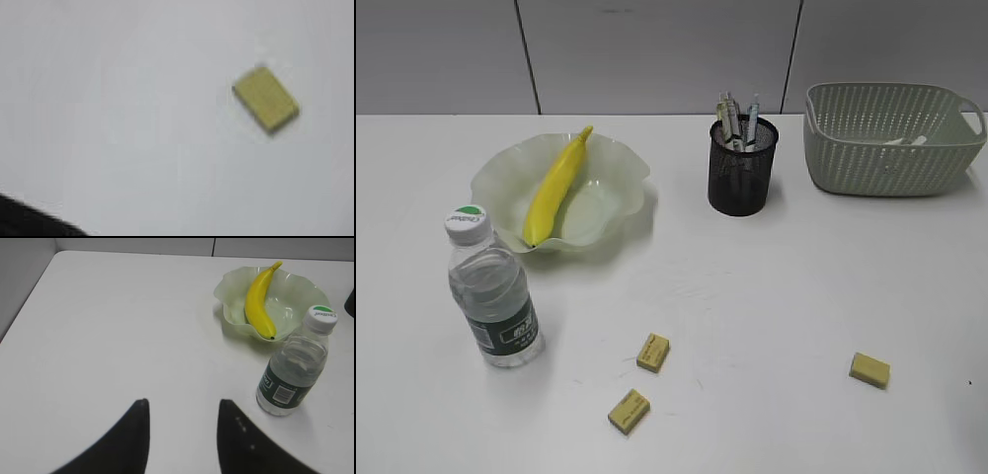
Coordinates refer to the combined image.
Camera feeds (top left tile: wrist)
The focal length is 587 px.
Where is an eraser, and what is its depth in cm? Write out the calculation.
Pixel: (267, 101)
Edges: (244, 73), (287, 124)
Size in pixels = √((287 − 244)² + (124 − 73)²) = 67 px
Real size ≈ 3.4 cm
Distance = focal length × real size ÷ size in pixels = 587 × 3.4 ÷ 67 = 29.8 cm
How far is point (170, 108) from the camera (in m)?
0.31
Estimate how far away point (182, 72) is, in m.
0.31
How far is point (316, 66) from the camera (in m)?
0.31
